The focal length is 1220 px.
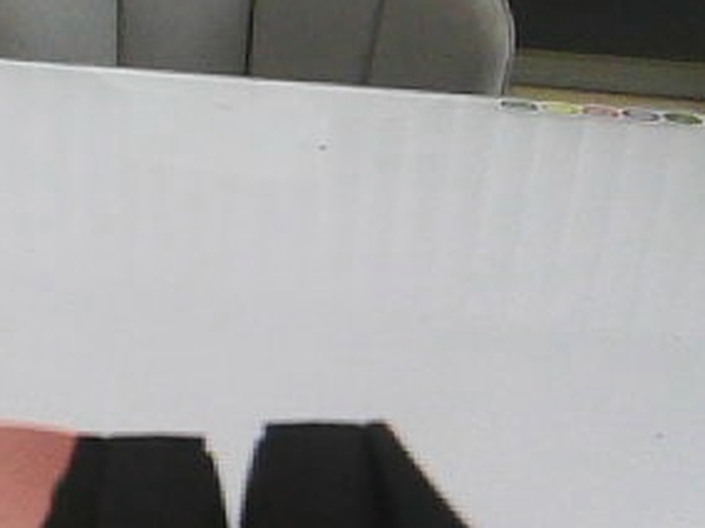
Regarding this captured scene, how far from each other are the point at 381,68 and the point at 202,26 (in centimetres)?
17.7

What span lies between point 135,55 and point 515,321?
25.31 inches

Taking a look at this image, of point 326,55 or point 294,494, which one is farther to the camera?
point 326,55

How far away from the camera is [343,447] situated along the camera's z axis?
0.366 feet

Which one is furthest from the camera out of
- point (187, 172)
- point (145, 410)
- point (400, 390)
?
point (187, 172)

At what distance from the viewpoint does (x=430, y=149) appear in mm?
780

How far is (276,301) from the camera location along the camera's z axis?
0.573 meters

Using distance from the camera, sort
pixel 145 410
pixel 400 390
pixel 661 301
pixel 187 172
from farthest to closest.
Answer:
1. pixel 187 172
2. pixel 661 301
3. pixel 400 390
4. pixel 145 410

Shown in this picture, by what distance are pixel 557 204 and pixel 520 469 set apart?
10.80 inches

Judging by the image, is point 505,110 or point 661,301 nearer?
point 661,301

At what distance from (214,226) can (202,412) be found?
178 mm

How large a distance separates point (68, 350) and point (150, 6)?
0.668 meters

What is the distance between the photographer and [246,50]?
115.1 cm

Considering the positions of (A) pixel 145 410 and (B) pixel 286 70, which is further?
(B) pixel 286 70

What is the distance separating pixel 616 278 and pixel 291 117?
0.262m

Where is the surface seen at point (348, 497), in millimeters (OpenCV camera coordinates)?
(0, 19, 104)

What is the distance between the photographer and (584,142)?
817 mm

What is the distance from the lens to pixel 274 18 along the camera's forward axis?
44.68 inches

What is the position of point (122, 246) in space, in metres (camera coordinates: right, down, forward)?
(-0.115, -0.008, 0.608)

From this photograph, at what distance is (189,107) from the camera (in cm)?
80.8

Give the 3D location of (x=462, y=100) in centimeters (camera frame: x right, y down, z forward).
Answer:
(7.7, -11.6, 87.2)

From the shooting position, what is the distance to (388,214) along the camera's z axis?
26.78 inches

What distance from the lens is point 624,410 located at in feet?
1.721
